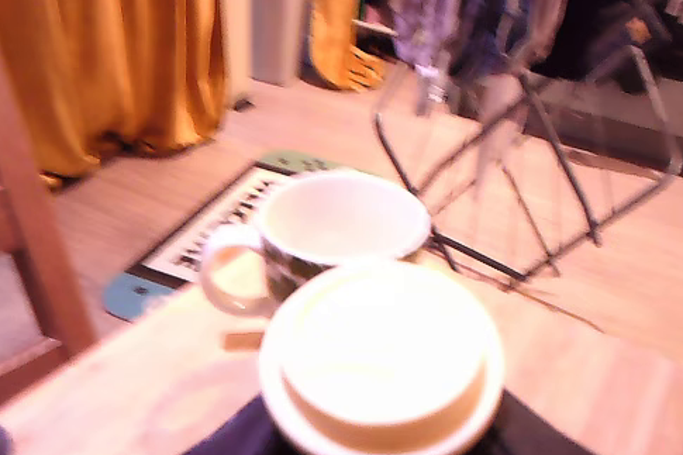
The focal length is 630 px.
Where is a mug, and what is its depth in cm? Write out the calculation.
Pixel: (323, 221)
Edges: (200, 278), (410, 193)
Apparent size = sqrt((410 - 200)**2 + (278 - 193)**2) = 227 px
Actual size ~ 11.2 cm
Distance from the camera = focal length * actual size / apparent size = 630 * 11.2 / 227 = 31.1 cm
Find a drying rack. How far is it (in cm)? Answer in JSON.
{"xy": [431, 73], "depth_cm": 68.1}
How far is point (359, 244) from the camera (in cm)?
34.4
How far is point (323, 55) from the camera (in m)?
2.525
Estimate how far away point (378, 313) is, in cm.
9.5
